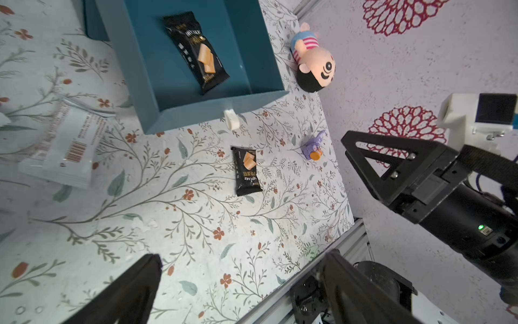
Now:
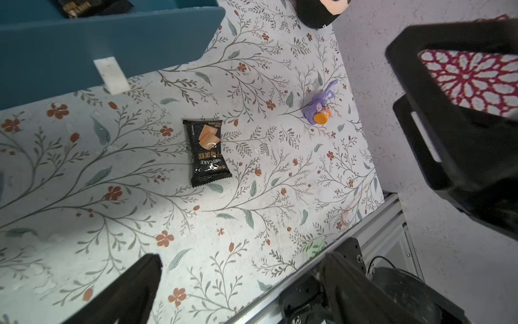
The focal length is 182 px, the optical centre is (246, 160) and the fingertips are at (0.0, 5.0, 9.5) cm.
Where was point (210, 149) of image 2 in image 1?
[250, 169]
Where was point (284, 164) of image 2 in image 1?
[291, 186]
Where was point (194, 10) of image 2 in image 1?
[276, 92]
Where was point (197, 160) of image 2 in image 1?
[242, 176]
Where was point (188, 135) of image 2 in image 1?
[234, 157]
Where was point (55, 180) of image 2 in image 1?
[154, 180]
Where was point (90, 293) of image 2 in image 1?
[172, 269]
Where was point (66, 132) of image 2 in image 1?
[162, 146]
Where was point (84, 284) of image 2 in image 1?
[168, 262]
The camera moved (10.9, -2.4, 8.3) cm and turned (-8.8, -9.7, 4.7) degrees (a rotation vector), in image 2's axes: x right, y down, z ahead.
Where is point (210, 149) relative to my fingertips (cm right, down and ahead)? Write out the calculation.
Same point in image 1: (250, 169)
Lens distortion: small
Without the rotation = (250, 169) rotated by (8.8, 9.7, -4.7) degrees = (281, 139)
Parallax in x = 281 - 210 = 71 px
Pixels from centre = 281 - 246 = 35 px
Depth = (focal length × move right - pixels from centre × move ahead) / parallax = (182 × 10.9 - 35 × 8.3) / 71 = (1983.8 - 290.5) / 71 = 1693.3 / 71 = 23.8 cm
Right of the camera = (x - centre x) × depth / focal length = (210 - 246) × 23.8 / 182 = -4.7 cm
Down from the camera = (y - centre y) × depth / focal length = (149 - 160) × 23.8 / 182 = -1.4 cm
From the fingertips = (right, down, depth) - fingertips = (-4.7, -1.4, 23.8) - (0.0, 5.0, 9.5) = (-4.7, -6.4, 14.3) cm
Between the fingers? no
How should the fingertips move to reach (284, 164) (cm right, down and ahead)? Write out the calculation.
Same point in image 1: (291, 186)
Lens distortion: small
Without the rotation = (291, 186) rotated by (8.8, 9.7, -4.7) degrees = (326, 153)
Parallax in x = 326 - 284 = 42 px
Pixels from centre = 326 - 246 = 80 px
Depth = (focal length × move right - pixels from centre × move ahead) / parallax = (182 × 10.9 - 80 × 8.3) / 42 = (1983.8 - 664) / 42 = 1319.8 / 42 = 31.4 cm
Right of the camera = (x - centre x) × depth / focal length = (284 - 246) × 31.4 / 182 = 6.6 cm
Down from the camera = (y - centre y) × depth / focal length = (164 - 160) × 31.4 / 182 = 0.7 cm
From the fingertips = (right, down, depth) - fingertips = (6.6, 0.7, 31.4) - (0.0, 5.0, 9.5) = (6.6, -4.3, 21.9) cm
Between the fingers? no
